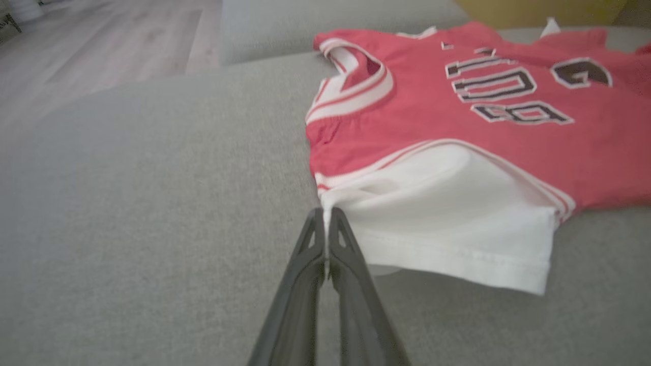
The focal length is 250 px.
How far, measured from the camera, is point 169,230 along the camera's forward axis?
0.151m

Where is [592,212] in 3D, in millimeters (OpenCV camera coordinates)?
(166, 11, 146)

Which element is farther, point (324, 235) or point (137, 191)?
point (137, 191)

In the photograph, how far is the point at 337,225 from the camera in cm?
9.3

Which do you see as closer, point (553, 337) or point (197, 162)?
point (553, 337)

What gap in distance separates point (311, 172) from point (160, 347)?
12.6cm

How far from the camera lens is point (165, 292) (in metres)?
0.129

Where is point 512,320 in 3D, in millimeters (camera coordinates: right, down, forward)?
(91, 62, 117)

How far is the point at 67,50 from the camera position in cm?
143.4

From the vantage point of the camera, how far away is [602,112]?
0.180m

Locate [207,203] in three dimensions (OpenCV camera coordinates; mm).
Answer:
(-77, 6, 161)

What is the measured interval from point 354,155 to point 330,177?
25mm

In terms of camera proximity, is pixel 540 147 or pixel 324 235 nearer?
pixel 324 235

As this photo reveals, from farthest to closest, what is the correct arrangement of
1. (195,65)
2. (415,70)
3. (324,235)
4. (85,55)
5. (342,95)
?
(85,55), (195,65), (415,70), (342,95), (324,235)

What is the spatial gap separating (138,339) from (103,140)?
0.192m

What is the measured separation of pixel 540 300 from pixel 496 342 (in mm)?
34

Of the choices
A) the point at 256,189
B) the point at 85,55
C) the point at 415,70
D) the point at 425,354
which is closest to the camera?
the point at 425,354

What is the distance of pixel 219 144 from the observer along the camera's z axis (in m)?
0.198

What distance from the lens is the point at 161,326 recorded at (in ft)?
0.393

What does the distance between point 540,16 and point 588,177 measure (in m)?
0.553

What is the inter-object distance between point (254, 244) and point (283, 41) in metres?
0.446

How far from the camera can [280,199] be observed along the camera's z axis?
161 millimetres

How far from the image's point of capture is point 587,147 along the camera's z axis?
0.537ft
